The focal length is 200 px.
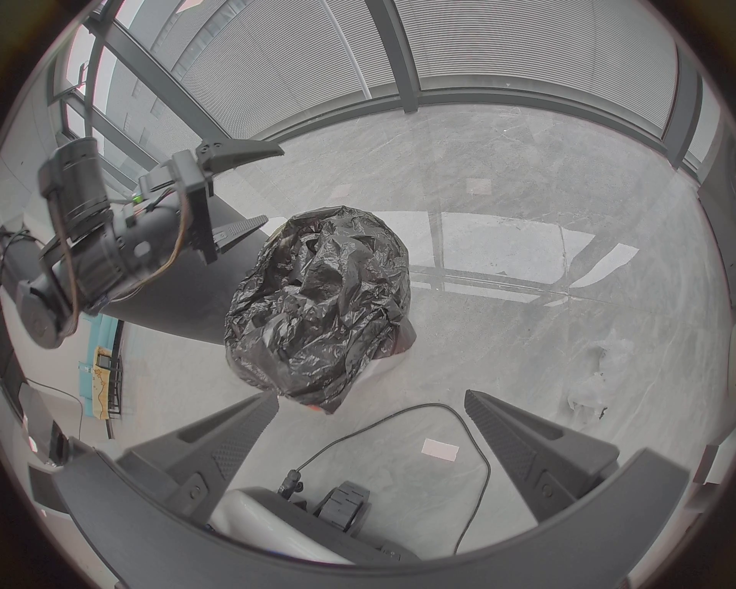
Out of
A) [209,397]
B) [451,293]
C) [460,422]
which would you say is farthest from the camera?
[209,397]

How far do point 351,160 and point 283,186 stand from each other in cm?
36.2

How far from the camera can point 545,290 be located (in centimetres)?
33.2

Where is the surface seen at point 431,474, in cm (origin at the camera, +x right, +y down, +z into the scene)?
(12.6, 35.4, 29.8)

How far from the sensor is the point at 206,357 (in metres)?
0.649

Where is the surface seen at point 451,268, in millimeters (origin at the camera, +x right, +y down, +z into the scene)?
(191, -61, 427)

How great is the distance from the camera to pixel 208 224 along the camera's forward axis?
136 mm

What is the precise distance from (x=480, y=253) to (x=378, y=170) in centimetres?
46.2

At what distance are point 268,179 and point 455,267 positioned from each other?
3.517 feet

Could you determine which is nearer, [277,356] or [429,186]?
[277,356]

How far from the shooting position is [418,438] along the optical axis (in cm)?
33.5

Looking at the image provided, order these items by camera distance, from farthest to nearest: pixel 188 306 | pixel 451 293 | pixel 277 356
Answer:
pixel 451 293 > pixel 188 306 > pixel 277 356

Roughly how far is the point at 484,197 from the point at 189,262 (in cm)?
66.0

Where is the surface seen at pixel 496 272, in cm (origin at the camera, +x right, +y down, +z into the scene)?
(28.3, -5.1, 38.6)

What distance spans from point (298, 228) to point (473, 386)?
41.3 cm

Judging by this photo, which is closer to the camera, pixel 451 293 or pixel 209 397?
pixel 451 293

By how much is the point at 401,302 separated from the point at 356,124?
43.99 inches

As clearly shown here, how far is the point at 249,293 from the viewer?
251mm

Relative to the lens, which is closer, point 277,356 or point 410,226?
point 277,356

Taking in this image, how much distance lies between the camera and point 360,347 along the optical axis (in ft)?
0.550

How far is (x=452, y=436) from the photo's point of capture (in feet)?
1.033

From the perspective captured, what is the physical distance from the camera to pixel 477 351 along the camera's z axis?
356 mm

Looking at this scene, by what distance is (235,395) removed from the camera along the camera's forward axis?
0.530 m
